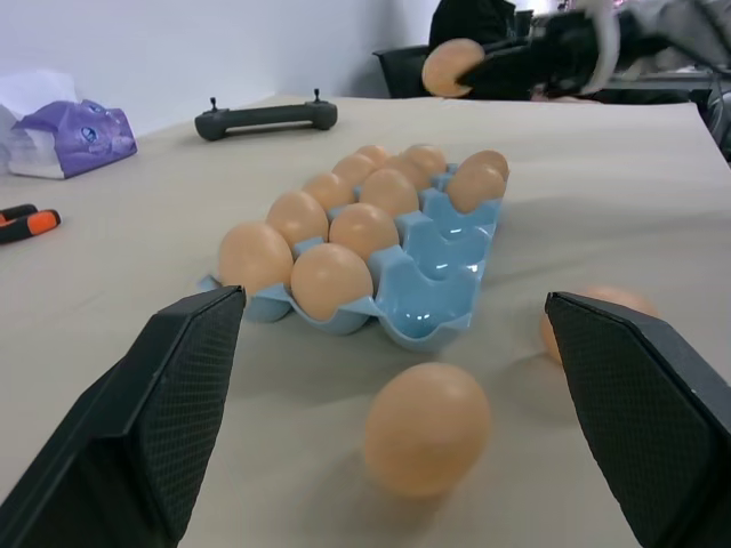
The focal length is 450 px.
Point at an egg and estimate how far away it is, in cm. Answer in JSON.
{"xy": [427, 425], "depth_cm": 13.7}
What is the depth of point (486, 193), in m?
0.311
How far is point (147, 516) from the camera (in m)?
0.063
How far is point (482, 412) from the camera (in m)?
0.149
